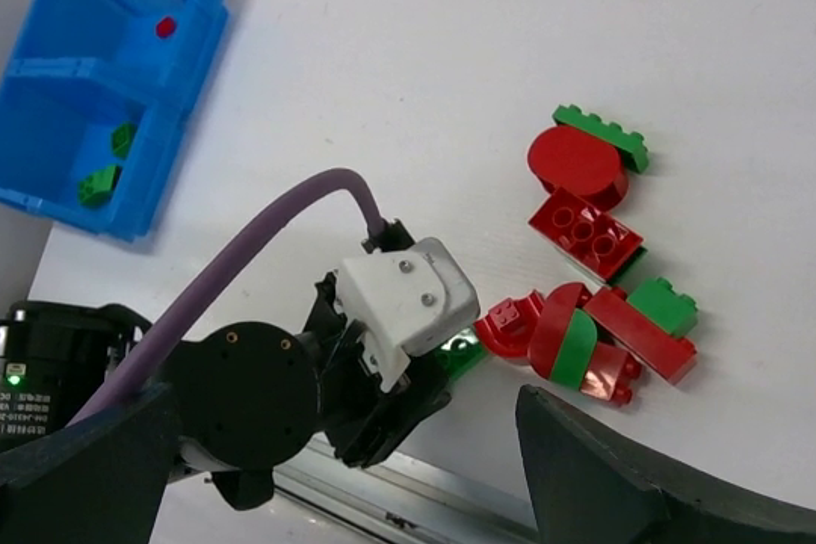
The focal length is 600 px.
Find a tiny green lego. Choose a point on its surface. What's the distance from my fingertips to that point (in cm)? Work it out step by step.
Where the fingertips would meet: pixel (344, 398), depth: about 14.9 cm
Tiny green lego: pixel (632, 148), depth: about 36.1 cm
Ahead = object depth - fingertip depth = 36.1 - 14.9 = 21.2 cm
Right of the fingertips: about 16.8 cm
Down from the fingertips: about -12.5 cm
Straight-line distance = sqrt(ahead^2 + right^2 + down^2) = sqrt(21.2^2 + 16.8^2 + (-12.5)^2) = 29.8 cm
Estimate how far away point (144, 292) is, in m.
0.64
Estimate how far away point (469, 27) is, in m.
0.49
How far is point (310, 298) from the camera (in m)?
0.51
